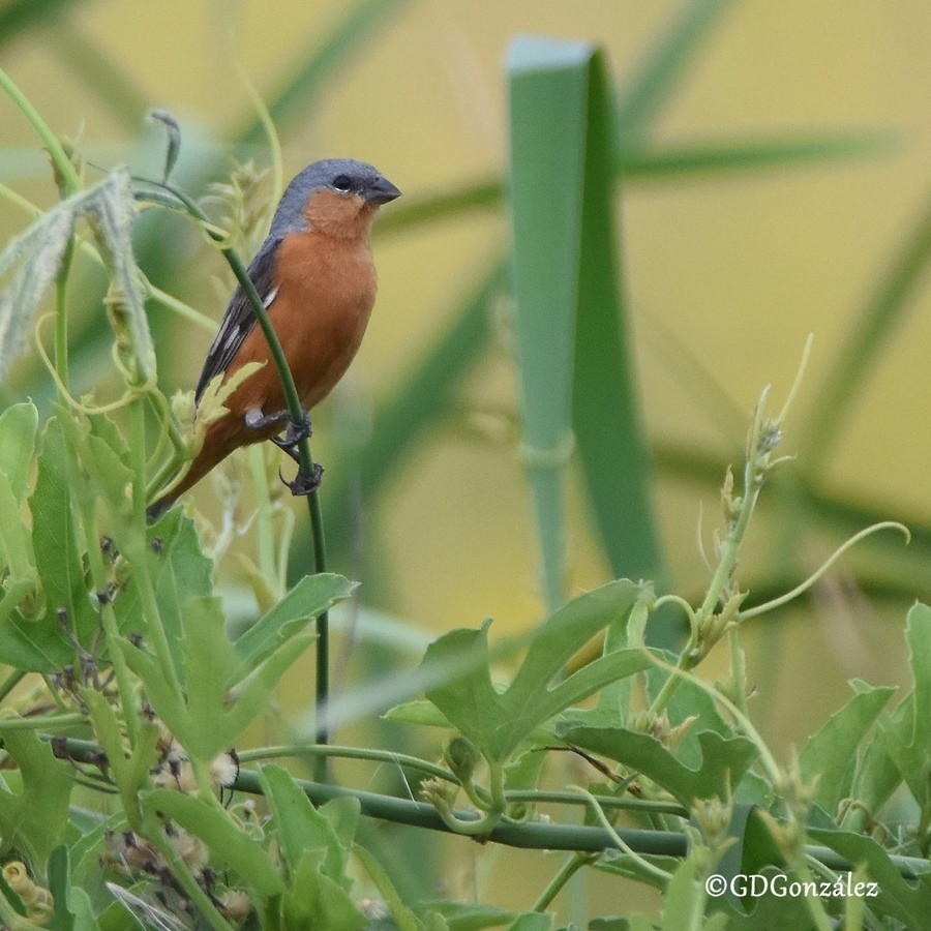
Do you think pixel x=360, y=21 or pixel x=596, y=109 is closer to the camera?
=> pixel x=596, y=109
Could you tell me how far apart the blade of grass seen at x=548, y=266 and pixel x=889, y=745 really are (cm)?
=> 17.0 cm
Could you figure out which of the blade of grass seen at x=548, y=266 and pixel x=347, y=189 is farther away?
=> pixel x=347, y=189
